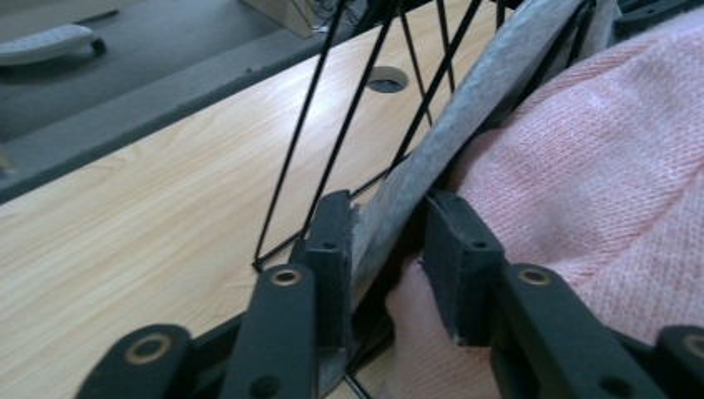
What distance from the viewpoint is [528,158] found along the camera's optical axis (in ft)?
0.325

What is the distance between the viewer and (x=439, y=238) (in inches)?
3.53

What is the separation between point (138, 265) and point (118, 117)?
1.211 m

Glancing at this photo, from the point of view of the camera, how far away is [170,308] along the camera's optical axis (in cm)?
22.7

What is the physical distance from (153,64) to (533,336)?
1672 mm

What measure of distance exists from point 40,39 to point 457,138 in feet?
5.770

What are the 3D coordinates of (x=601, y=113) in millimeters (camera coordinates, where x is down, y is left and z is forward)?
(-21, -60, 86)

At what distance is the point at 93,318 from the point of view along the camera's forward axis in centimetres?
22.3

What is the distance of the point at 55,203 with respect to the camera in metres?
0.275

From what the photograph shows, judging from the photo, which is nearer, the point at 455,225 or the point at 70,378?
the point at 455,225

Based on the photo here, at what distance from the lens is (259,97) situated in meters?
0.361

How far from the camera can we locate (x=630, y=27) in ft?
0.485

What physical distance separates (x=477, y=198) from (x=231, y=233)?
209 millimetres

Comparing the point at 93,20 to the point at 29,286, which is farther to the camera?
the point at 93,20

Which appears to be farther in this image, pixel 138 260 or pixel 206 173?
pixel 206 173

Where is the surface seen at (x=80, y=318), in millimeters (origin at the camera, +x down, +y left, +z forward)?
(74, 170, 223)

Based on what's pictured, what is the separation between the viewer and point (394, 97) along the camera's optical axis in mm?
365

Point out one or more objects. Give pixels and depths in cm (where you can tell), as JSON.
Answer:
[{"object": "pink knit", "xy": [598, 175]}, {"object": "grey cloth", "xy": [464, 117], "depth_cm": 10.9}]
